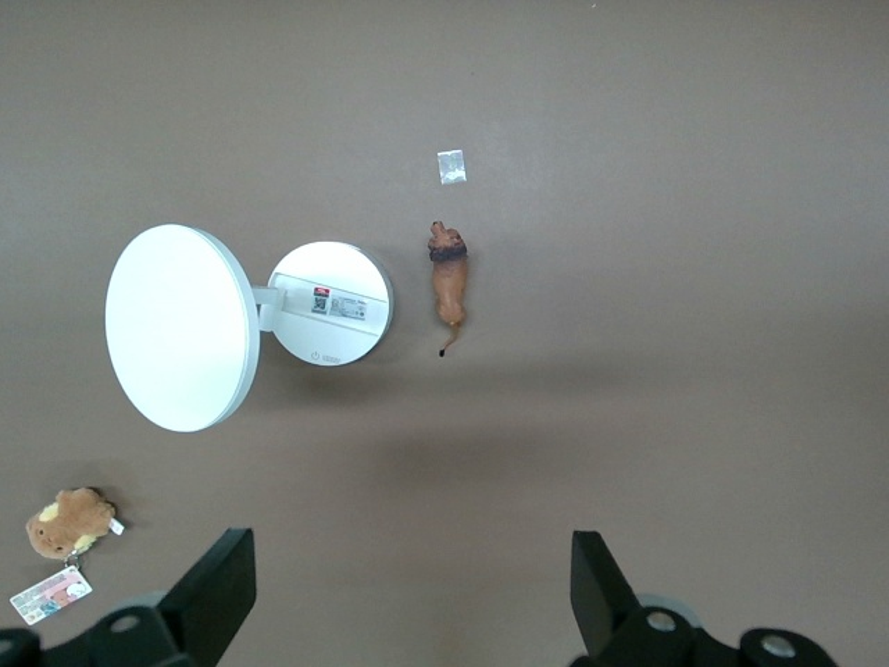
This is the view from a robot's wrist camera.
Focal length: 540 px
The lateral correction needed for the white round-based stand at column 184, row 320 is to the left.
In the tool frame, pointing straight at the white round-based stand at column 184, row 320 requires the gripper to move up.
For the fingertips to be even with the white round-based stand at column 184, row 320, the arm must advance 138 mm.
